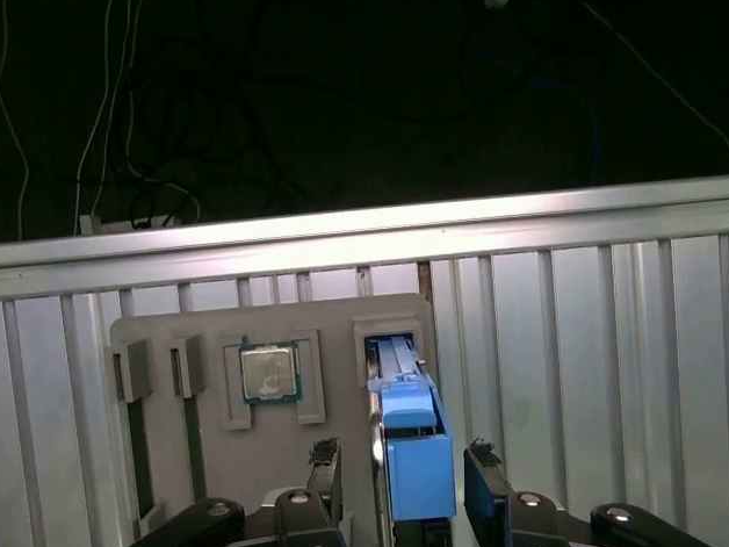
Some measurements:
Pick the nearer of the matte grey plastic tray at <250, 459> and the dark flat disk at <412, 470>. the dark flat disk
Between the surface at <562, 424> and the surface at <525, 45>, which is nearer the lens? the surface at <562, 424>
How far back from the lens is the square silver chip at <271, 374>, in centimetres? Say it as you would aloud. twenty-eight centimetres
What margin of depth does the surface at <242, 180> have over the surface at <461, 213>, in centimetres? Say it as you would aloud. eighty-three centimetres
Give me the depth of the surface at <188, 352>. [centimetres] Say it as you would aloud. twenty-eight centimetres
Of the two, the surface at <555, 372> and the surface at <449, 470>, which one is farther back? the surface at <555, 372>
